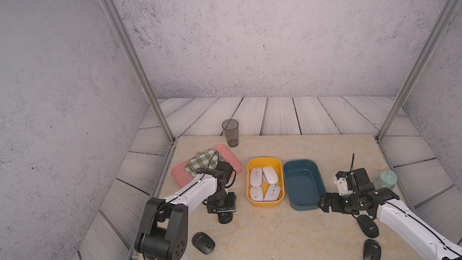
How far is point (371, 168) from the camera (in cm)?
110.1
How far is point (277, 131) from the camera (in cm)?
124.7
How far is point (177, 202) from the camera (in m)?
0.500
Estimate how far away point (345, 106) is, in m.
1.128
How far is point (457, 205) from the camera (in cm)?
78.4
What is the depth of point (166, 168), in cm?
113.7
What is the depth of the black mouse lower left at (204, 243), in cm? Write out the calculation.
Opposite edges: (195, 235), (212, 251)
Physical span ≈ 9.1 cm
Span in pixels = √((212 − 195)² + (251 − 235)²) = 23 px
Focal length ≈ 220 px
Distance from the camera = focal length × physical span / span in pixels = 220 × 9.1 / 23 = 87.0 cm
